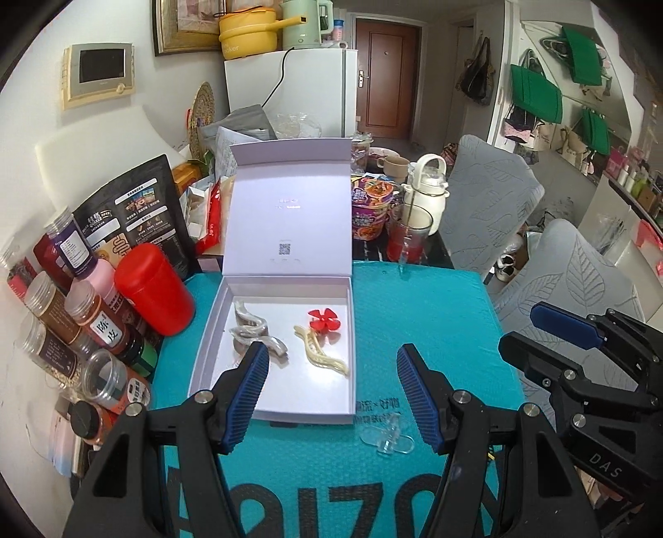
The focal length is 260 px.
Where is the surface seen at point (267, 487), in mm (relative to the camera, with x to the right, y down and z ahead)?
(-83, 272, 245)

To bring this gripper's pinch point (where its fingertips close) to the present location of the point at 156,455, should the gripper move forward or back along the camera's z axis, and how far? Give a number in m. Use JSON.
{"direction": "back", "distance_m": 0.077}

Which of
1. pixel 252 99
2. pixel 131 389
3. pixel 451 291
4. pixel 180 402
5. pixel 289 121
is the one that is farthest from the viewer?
pixel 252 99

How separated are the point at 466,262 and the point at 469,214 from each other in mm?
163

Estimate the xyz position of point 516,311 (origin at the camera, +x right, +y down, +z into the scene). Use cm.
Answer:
(41.6, 7.0, 45.4)

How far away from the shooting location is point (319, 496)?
24.0cm

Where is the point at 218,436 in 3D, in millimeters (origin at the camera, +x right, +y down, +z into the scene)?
(-34, 48, 62)

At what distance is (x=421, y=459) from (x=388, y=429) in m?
0.07

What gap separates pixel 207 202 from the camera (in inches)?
17.49

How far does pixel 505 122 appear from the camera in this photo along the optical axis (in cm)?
118.6

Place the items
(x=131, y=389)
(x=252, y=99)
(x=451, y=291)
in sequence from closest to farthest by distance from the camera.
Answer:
(x=131, y=389) < (x=451, y=291) < (x=252, y=99)

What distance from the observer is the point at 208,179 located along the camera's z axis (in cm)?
57.5

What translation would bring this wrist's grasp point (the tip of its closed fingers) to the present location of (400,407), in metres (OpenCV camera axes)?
(0.101, 0.148, 0.194)

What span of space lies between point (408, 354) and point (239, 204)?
0.42 metres

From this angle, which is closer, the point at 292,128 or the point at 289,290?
the point at 289,290

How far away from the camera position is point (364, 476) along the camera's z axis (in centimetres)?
25.8

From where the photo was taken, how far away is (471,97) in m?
1.41

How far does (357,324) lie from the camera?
42.2 centimetres

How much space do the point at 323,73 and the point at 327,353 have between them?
937 millimetres

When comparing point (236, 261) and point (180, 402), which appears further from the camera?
point (236, 261)

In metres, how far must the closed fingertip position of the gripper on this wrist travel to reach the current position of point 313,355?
0.25

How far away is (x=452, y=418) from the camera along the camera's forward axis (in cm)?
6.9

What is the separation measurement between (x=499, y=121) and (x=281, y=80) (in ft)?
4.99

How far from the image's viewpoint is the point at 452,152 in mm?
1998

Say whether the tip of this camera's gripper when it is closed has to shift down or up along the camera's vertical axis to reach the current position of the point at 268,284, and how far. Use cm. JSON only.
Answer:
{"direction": "up", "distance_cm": 2.7}

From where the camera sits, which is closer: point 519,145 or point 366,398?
point 366,398

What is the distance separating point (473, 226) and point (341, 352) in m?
0.61
